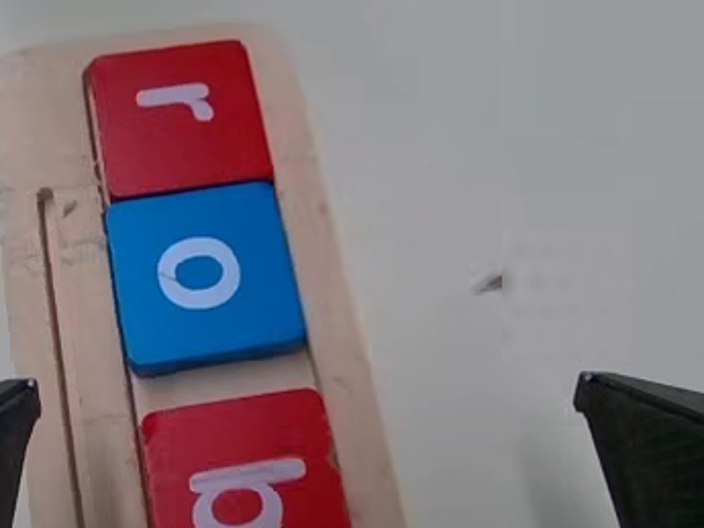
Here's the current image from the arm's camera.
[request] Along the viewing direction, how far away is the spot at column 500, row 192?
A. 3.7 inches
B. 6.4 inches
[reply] B
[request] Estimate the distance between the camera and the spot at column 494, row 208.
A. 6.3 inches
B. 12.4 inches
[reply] A
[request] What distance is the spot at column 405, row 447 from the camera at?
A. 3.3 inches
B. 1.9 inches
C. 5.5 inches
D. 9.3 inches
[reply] C
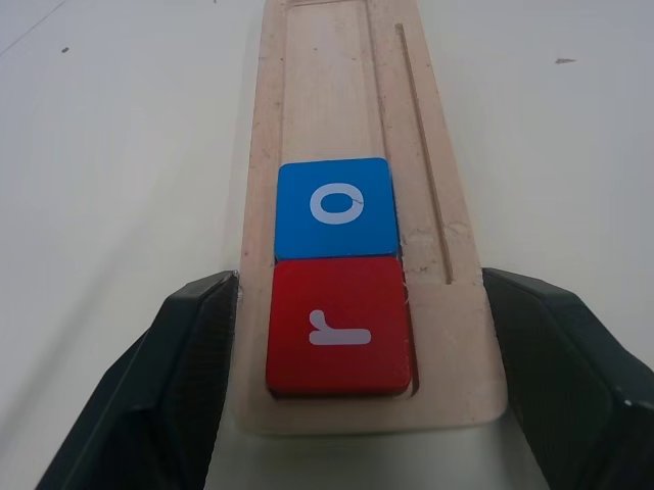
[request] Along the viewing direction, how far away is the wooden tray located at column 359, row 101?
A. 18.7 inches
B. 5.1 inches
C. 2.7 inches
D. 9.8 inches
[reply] B
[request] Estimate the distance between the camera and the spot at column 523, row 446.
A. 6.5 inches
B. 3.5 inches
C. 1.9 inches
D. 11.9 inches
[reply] B
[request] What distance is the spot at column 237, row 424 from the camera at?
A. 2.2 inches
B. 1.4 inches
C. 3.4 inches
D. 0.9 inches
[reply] C
